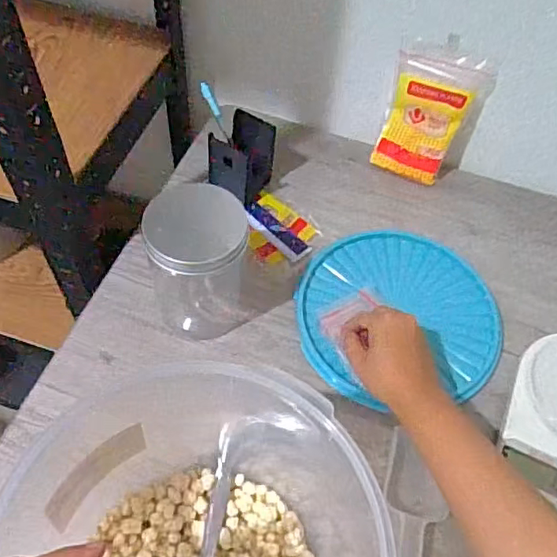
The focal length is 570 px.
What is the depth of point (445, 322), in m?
0.583
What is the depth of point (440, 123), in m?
0.646
